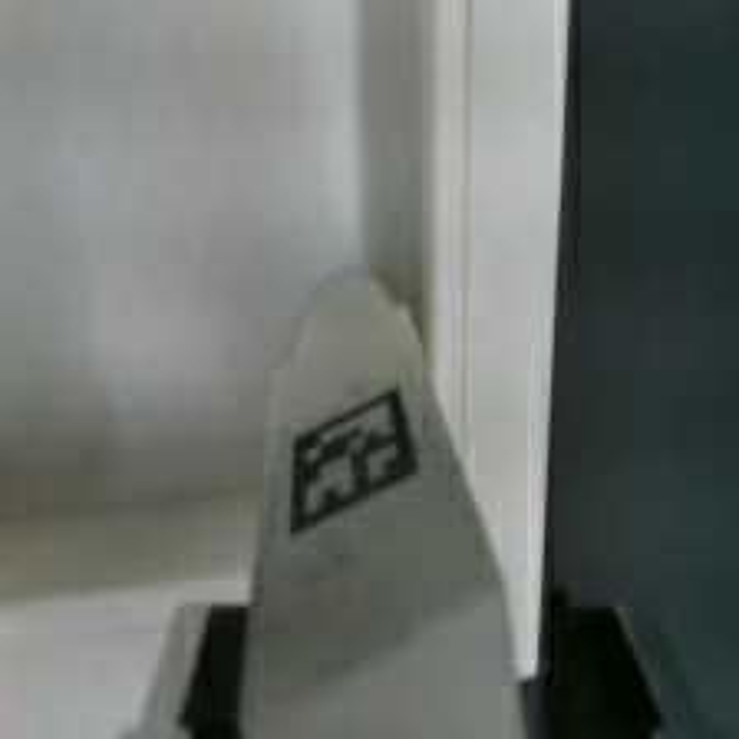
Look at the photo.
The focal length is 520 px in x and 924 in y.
Q: Distance from the surface at (526, 394) to the surface at (183, 199), in m?
A: 0.092
Q: Say whether the surface at (668, 199) sits closer to the lens than the surface at (526, 394) does. True or false?
A: false
Q: Tell me the distance from the viewpoint to the surface at (97, 127). Use m.
A: 0.132
Q: From the surface at (390, 196), how far is the surface at (117, 334), in m?
A: 0.077
Q: Can you tell how far the surface at (80, 166) is from the camera, in m?
A: 0.134
Q: distance between the surface at (97, 127) and the surface at (668, 199), in m?
A: 0.154
Q: Let me know the depth of the surface at (390, 196). Use m.
A: 0.140
